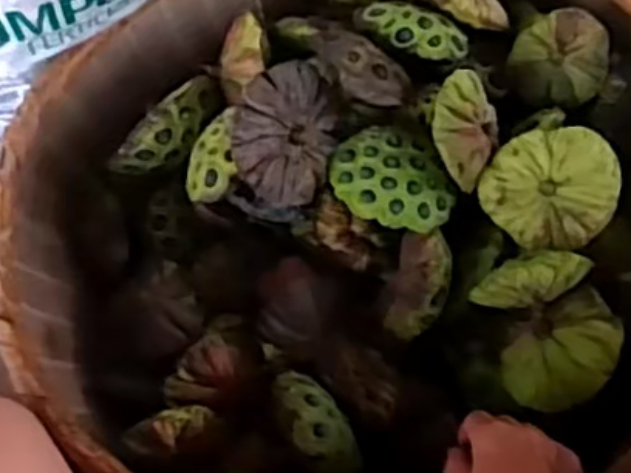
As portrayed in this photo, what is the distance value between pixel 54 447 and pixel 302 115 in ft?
1.037

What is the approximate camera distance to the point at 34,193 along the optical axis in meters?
0.810

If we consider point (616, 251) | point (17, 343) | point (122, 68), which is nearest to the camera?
point (17, 343)

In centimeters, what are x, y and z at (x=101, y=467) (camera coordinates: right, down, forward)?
(-15.2, 16.4, 65.0)

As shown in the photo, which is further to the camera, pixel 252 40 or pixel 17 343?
pixel 252 40

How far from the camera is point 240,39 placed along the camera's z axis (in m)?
0.830

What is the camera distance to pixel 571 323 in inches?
29.22

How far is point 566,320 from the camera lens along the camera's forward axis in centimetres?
74.7

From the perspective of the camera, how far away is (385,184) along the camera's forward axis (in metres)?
0.737

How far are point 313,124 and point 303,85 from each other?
3.2 centimetres

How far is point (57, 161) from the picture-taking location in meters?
0.835

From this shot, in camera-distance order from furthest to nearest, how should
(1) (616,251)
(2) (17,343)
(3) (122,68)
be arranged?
(3) (122,68) → (1) (616,251) → (2) (17,343)

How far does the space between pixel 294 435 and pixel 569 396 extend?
8.69 inches

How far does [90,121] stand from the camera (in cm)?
86.1

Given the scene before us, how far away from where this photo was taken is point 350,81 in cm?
74.8

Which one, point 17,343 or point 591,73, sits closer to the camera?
point 17,343

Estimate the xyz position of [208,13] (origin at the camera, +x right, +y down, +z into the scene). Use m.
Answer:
(-0.106, -0.221, 0.903)

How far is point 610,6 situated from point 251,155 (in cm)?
35.6

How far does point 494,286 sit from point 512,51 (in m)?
0.224

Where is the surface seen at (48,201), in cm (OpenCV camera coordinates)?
(-24.1, -3.2, 82.8)

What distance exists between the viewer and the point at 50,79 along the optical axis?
77.3 cm

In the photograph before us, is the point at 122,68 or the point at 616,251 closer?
the point at 616,251

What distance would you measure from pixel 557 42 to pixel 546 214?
6.55 inches
